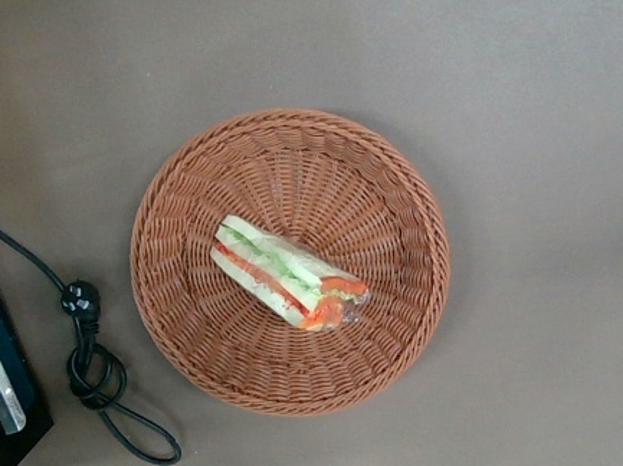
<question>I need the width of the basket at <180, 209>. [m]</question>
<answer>~0.293 m.</answer>
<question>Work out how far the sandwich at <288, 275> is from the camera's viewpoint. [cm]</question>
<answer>~46.3 cm.</answer>
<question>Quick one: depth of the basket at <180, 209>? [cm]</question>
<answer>~52.8 cm.</answer>
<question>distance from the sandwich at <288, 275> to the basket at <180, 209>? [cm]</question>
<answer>~14.2 cm.</answer>
